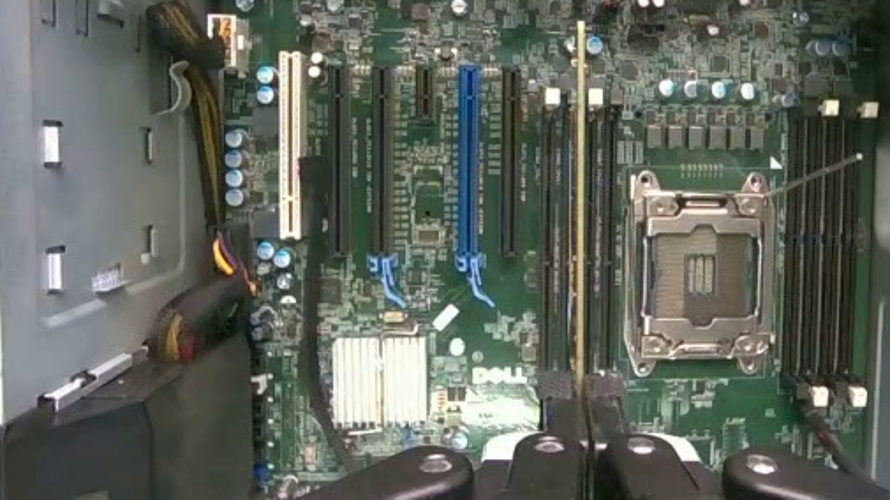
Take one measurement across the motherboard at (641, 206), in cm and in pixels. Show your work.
True size ≈ 30.9 cm
Endpoints: (252, 241), (870, 187)
Size in pixels = √((870 - 252)² + (241 - 187)²) = 620 px
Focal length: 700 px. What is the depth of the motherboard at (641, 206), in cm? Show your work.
Depth = focal length · true size / size in pixels = 700 · 30.9 / 620 = 34.9 cm
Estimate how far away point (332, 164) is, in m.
0.33
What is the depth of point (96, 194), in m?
0.23
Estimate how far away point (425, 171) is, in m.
0.34
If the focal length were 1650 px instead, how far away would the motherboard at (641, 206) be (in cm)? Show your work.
Depth = focal length · true size / size in pixels = 1650 · 30.9 / 620 = 82.2 cm
